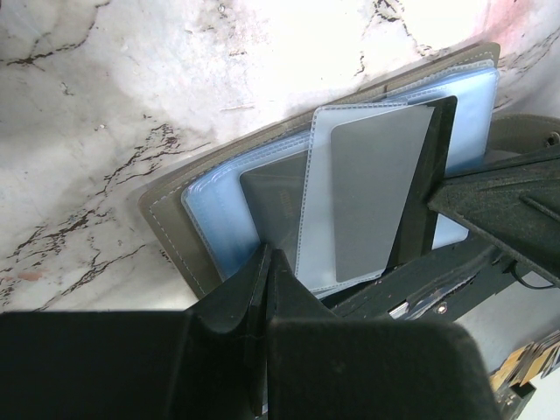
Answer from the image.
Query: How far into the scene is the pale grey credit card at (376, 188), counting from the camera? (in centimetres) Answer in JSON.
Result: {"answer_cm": 14.5}
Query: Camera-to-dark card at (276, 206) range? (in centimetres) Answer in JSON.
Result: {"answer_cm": 13.5}
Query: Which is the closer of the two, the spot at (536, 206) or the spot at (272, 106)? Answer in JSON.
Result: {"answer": "spot at (272, 106)"}
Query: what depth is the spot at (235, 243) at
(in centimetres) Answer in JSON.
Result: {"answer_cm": 13.7}
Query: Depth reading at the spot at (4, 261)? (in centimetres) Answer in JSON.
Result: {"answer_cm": 10.9}
